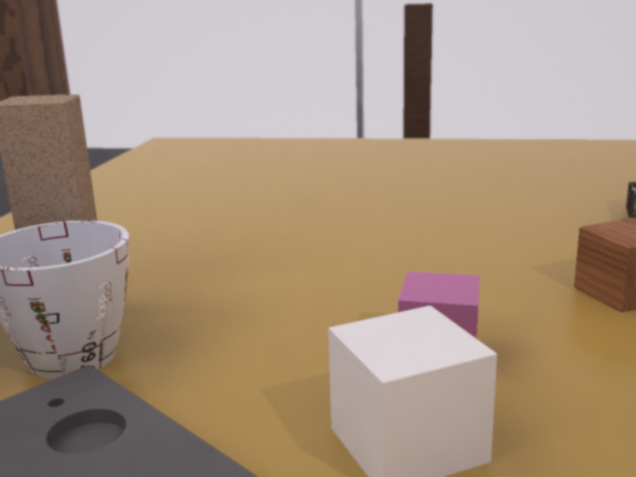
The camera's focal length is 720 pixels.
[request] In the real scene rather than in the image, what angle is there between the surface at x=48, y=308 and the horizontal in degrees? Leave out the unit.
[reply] 79
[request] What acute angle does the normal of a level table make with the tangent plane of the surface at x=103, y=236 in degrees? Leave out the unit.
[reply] 5
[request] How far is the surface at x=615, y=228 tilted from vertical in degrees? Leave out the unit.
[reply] 90
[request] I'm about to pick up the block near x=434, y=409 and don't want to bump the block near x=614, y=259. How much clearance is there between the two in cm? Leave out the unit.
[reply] 13.5
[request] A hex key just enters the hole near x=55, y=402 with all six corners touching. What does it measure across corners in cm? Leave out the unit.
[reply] 0.6
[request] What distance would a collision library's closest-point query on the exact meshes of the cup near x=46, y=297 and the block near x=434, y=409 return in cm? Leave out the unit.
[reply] 10.6
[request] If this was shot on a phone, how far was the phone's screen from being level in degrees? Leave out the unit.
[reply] 71
